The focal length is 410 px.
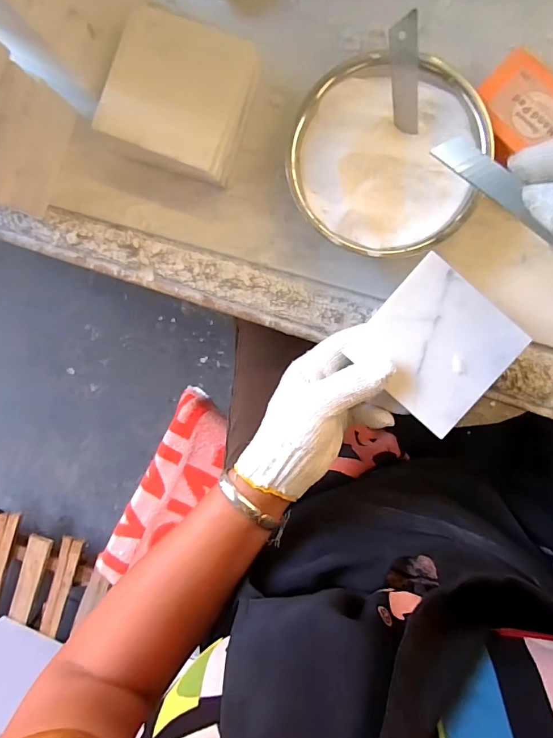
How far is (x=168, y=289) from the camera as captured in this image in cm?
39.8

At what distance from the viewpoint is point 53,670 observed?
295 millimetres

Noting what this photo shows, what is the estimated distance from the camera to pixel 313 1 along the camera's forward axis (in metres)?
0.352

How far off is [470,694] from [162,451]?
459 millimetres

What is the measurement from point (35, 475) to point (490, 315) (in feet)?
4.717

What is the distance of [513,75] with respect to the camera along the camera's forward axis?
0.304 metres

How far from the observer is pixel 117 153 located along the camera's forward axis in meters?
0.370

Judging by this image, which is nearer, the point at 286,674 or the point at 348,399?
the point at 286,674

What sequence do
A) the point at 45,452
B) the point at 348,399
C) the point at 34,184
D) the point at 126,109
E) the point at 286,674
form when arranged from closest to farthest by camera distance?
1. the point at 286,674
2. the point at 348,399
3. the point at 126,109
4. the point at 34,184
5. the point at 45,452

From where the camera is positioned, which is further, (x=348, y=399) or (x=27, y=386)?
(x=27, y=386)

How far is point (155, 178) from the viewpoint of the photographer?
14.61 inches

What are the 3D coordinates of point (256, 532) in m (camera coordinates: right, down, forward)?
(-0.015, 0.125, 0.316)

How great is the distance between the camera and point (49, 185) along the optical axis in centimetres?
38.5

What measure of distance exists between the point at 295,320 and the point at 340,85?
7.28 inches

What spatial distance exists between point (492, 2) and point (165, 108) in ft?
0.934

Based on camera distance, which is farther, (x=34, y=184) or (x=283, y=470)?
(x=34, y=184)

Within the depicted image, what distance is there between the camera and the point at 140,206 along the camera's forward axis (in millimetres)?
379

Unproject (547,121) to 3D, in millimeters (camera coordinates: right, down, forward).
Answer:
(204, -186, 302)

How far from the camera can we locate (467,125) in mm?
309

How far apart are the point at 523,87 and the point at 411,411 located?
0.258 m

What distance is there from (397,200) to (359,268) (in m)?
0.062

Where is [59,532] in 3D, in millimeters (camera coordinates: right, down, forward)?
(-675, 513, 1338)

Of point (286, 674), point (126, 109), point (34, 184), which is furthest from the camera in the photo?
point (34, 184)
